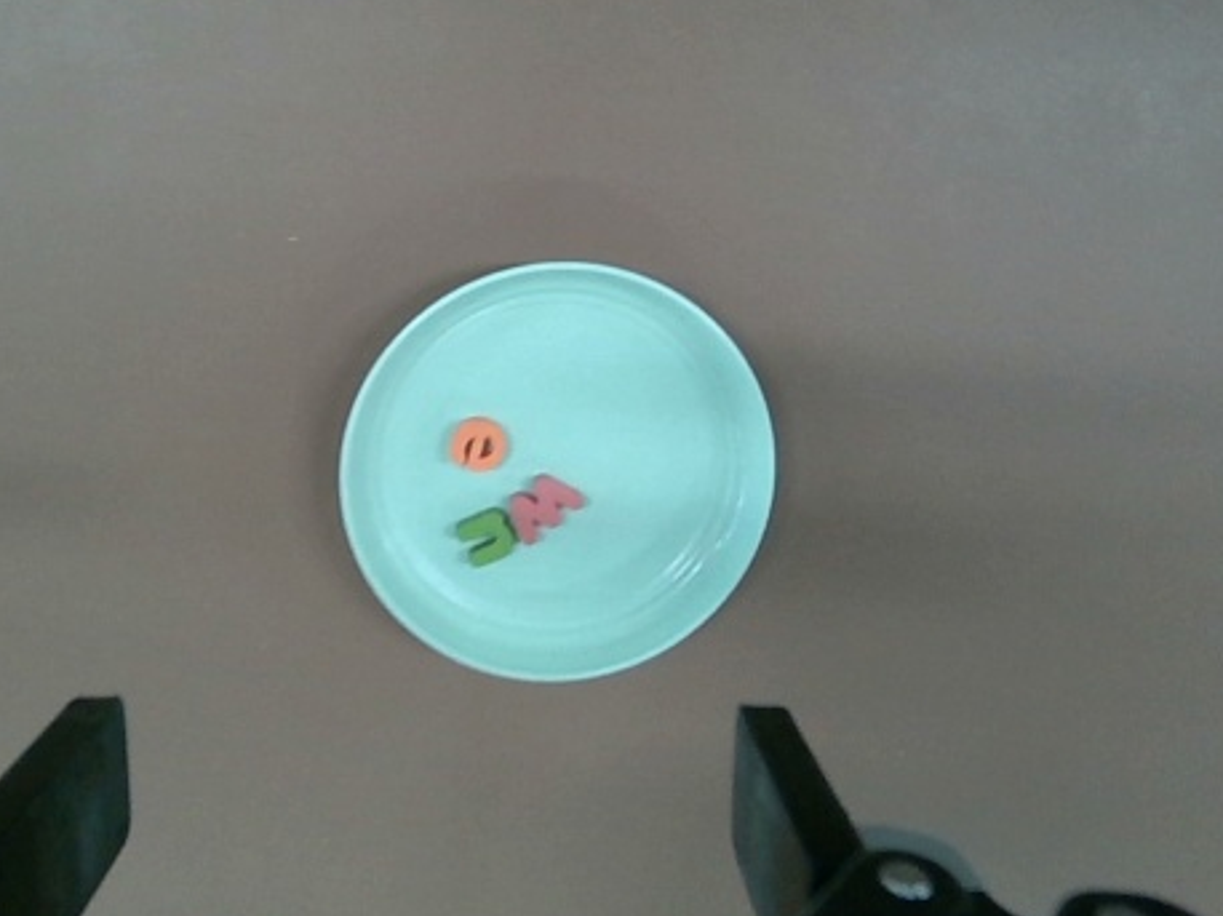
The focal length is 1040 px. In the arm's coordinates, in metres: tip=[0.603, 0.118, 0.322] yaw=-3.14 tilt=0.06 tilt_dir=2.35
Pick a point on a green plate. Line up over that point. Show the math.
Green plate: pixel (636, 425)
Where the gripper would land: (449, 372)
Error right in the image ≈ 0.087 m
Error up in the image ≈ -0.027 m
Image right, in the arm's axes = (cos(yaw), sin(yaw)) = (cos(-3.14), sin(-3.14)) = (-1.000, -0.002)
Image up, in the arm's axes = (-sin(yaw), cos(yaw)) = (0.002, -1.000)
Move = error right × image right + error up × image up = 0.087 × (-1.000, -0.002) + (-0.027) × (0.002, -1.000) = (-0.087, 0.027) m
New position = tip + move = (0.603, 0.118) + (-0.087, 0.027) = (0.516, 0.145) m
Distance to move = √((-0.087)² + 0.027²) = 0.091 m
Lined up to begin with (within 0.02 m)? 0.091 ≥ 0.02, so no
